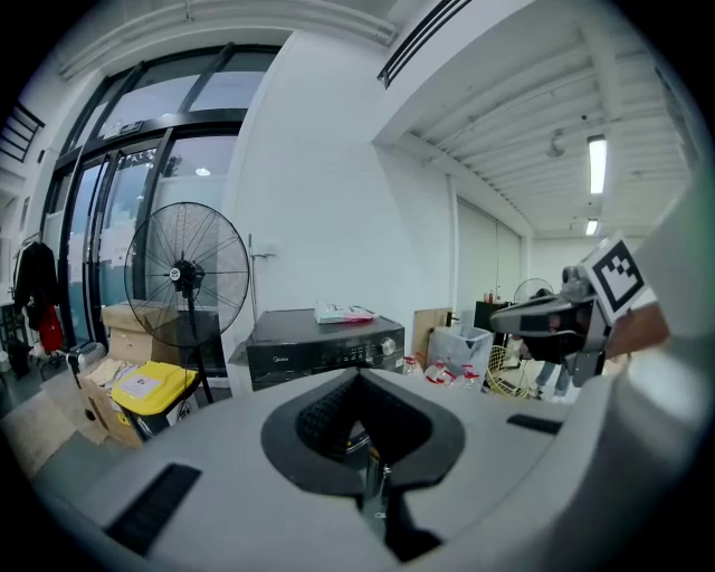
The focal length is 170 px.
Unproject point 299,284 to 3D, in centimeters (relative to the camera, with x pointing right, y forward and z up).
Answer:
(-41.8, 122.2, 1.4)

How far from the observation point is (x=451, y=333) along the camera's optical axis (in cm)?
155.9

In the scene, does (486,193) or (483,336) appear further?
(486,193)

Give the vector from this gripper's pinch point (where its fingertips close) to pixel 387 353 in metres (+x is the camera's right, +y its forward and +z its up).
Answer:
(0.113, 0.512, -0.209)

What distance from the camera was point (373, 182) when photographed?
1409 millimetres

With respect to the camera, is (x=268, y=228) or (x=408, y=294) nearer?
(x=268, y=228)

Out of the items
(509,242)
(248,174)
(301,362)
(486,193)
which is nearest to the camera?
(301,362)

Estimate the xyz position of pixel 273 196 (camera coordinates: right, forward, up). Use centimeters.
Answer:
(-61.5, 109.2, 67.2)

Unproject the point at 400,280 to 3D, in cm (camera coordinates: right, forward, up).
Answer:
(42.9, 159.1, 5.1)

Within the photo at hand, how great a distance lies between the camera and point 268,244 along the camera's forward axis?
111.1cm

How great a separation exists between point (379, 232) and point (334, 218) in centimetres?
42.3

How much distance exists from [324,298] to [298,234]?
0.534 metres

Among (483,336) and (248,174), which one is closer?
(248,174)

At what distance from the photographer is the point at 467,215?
7.486 feet

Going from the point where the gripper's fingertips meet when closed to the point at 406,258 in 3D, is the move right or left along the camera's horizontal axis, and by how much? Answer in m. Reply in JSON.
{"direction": "right", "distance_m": 0.484}

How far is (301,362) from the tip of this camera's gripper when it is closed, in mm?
483

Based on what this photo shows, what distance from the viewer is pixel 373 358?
2.012 ft

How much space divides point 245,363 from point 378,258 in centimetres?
129.5

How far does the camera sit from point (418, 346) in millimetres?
1724

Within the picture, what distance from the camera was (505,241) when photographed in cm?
296.1

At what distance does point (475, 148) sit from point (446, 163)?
1.386ft

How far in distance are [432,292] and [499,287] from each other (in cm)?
125.1

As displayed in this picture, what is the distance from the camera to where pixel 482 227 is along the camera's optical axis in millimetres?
2484

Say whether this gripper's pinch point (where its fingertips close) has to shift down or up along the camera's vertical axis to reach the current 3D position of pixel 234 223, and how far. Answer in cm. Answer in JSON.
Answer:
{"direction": "up", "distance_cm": 49.4}

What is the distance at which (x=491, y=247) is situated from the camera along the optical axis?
2.644 metres

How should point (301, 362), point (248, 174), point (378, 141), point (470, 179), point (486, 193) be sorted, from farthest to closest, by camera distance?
1. point (486, 193)
2. point (470, 179)
3. point (378, 141)
4. point (248, 174)
5. point (301, 362)

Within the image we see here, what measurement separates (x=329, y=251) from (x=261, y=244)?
1.645 feet
